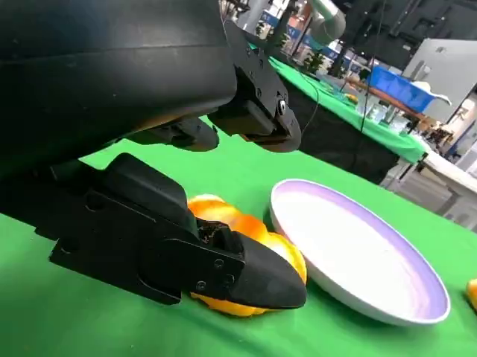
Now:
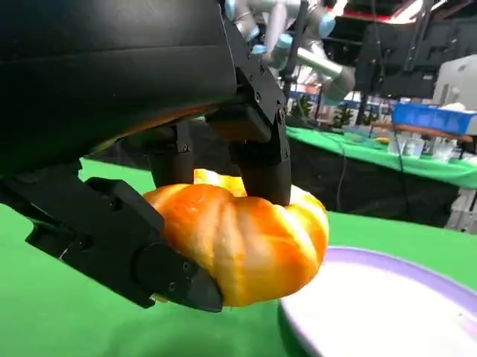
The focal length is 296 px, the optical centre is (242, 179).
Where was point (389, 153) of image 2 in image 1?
[355, 112]
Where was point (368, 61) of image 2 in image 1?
[361, 11]
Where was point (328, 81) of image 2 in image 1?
[319, 20]
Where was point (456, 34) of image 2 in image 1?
[446, 13]
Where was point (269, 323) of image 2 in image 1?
hidden
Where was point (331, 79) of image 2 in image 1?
[323, 19]
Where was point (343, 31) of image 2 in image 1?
out of view
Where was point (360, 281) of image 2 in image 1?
[324, 212]
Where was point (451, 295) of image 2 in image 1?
[386, 235]
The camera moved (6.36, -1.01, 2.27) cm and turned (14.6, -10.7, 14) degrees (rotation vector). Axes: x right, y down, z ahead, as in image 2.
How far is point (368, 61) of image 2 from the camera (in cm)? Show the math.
Match in image 1: (361, 11)
Lens distortion: small
Corrected for the turn = (361, 11) rotated by (-14.6, 10.7, -14) degrees = (376, 62)
Parallax in x = 376 - 368 = 8 px, too small to triangulate
Depth by eye ≈ 233.4 cm
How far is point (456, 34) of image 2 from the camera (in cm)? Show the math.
Match in image 1: (446, 13)
Lens distortion: small
Corrected for the turn = (446, 13) rotated by (-14.6, 10.7, -14) degrees = (464, 36)
Parallax in x = 464 - 456 = 8 px, too small to triangulate
Depth by eye ≈ 187.0 cm
